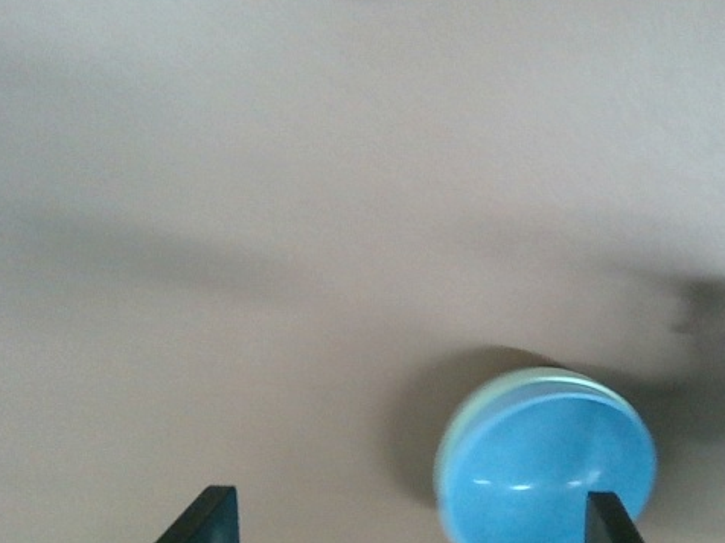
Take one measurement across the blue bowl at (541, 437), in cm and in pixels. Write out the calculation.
True span ≈ 13.4 cm
Opposite edges: (449, 537), (623, 400)
Span in pixels = sqrt((623 - 449)^2 + (537 - 400)^2) = 221 px
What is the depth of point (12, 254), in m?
0.36
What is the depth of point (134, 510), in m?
0.42
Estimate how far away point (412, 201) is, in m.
0.36
